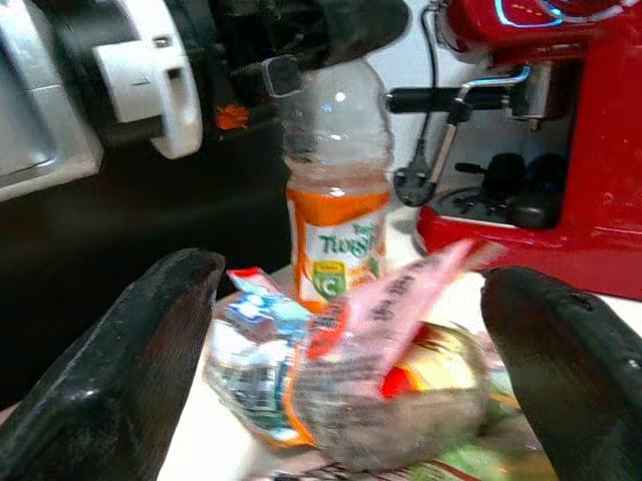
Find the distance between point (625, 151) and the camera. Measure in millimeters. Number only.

276

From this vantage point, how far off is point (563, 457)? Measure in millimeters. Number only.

73

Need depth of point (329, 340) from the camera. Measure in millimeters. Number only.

127

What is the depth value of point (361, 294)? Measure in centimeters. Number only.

12.7

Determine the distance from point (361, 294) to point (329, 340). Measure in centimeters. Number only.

1.8

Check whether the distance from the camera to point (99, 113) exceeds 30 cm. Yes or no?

No

